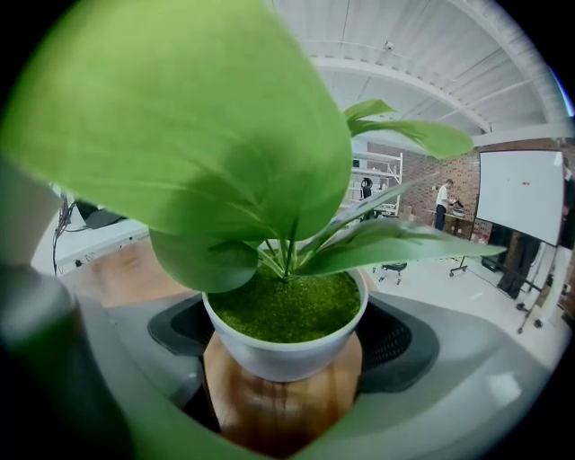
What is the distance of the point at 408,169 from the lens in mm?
3414

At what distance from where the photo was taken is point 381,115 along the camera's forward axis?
2.249m

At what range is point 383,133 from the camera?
277.1 centimetres

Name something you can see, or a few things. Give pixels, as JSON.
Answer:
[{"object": "pot", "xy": [286, 351]}]
